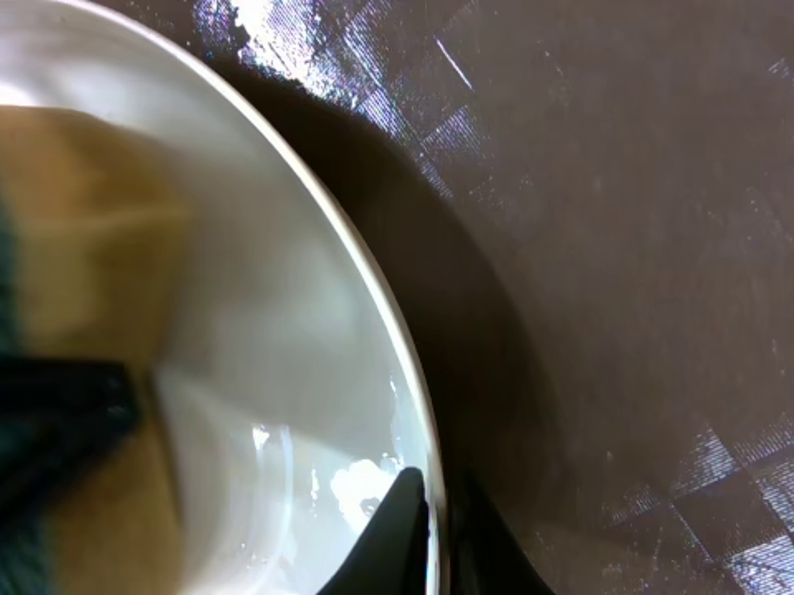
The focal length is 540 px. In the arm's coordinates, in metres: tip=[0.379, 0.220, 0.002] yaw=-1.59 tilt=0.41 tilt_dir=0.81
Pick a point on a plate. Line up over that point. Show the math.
Plate: at (293, 394)
Where the gripper would land: (452, 466)
Error right in the picture ≈ -0.033 m
Error up in the picture ≈ 0.012 m
Picture right, in the arm's axes = (cos(yaw), sin(yaw)) = (cos(-1.59), sin(-1.59)) = (-0.019, -1.000)
Picture up, in the arm's axes = (-sin(yaw), cos(yaw)) = (1.000, -0.019)
Move = error right * picture right + error up * picture up = -0.033 * (-0.019, -1.000) + 0.012 * (1.000, -0.019) = (0.013, 0.033) m
Target = tip + move = (0.379, 0.220) + (0.013, 0.033) = (0.392, 0.253) m
Length of the move = sqrt(0.013^2 + 0.033^2) = 0.035 m
Lined up to begin with (within 0.02 m)? 0.035 >= 0.02, so no
